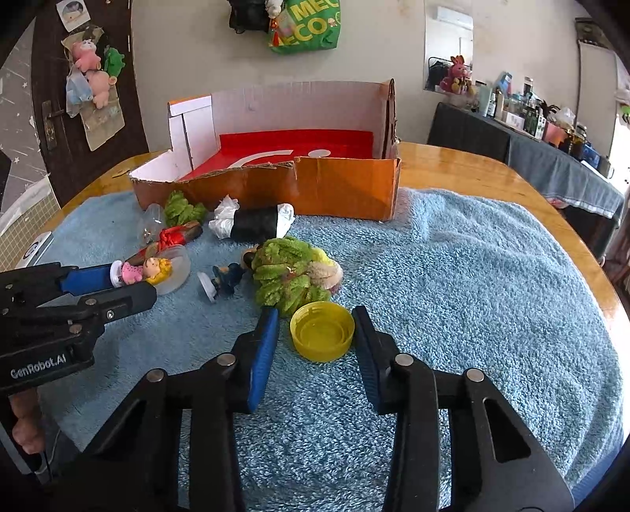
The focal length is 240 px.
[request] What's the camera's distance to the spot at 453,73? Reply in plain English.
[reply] Estimated at 85.7 centimeters.
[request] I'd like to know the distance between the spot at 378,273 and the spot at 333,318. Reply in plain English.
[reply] I get 4.9 centimeters.
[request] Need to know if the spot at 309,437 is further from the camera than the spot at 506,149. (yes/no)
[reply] no
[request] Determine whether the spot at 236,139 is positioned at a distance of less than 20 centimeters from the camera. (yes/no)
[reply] no
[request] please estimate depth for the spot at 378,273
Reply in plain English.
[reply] 15.0 centimeters from the camera.
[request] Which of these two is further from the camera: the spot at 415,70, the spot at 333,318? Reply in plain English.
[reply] The farther one is the spot at 415,70.
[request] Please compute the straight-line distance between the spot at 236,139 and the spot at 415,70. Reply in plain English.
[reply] roughly 115.3 centimeters
